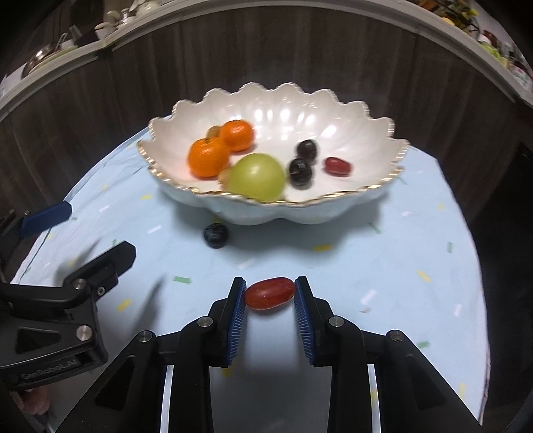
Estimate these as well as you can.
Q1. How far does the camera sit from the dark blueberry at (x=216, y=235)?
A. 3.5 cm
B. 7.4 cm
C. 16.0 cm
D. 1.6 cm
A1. C. 16.0 cm

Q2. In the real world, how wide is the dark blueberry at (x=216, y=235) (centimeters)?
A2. 2.1 cm

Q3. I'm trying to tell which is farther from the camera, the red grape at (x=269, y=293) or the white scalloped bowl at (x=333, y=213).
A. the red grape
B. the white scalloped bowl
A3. B. the white scalloped bowl

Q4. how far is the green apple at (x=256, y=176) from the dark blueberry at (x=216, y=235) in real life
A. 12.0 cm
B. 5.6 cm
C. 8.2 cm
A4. B. 5.6 cm

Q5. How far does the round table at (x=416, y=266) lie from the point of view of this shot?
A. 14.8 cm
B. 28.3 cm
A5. A. 14.8 cm

